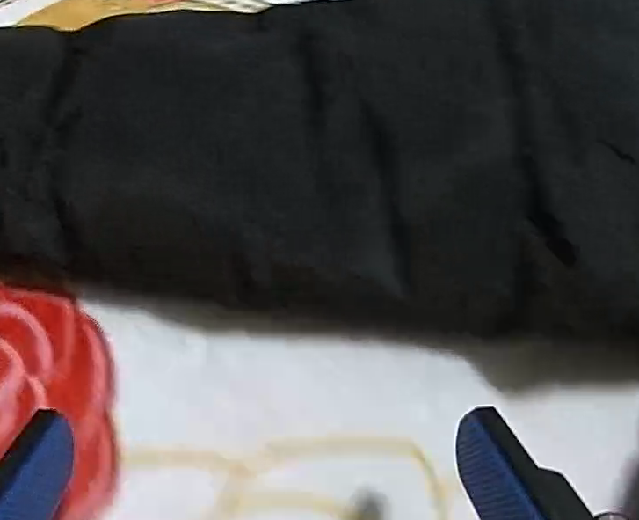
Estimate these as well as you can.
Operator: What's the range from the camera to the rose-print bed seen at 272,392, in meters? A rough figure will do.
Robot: 0.16 meters
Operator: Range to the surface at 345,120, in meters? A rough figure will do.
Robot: 0.19 meters
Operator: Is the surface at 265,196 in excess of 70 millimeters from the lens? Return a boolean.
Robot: True
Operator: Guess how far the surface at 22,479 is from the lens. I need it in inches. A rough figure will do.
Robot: 3 inches
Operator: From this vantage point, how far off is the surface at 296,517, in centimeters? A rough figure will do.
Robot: 14 centimeters
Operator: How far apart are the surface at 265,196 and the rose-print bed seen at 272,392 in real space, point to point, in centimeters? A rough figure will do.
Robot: 6 centimeters
